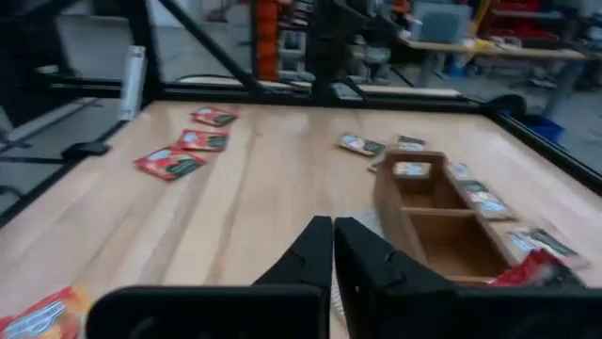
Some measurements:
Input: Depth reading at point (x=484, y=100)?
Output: around 0.68 m
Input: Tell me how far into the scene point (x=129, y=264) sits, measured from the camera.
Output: around 0.28 m
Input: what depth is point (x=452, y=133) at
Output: around 0.58 m
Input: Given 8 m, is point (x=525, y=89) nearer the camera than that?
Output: yep
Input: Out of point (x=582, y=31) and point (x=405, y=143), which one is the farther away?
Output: point (x=582, y=31)
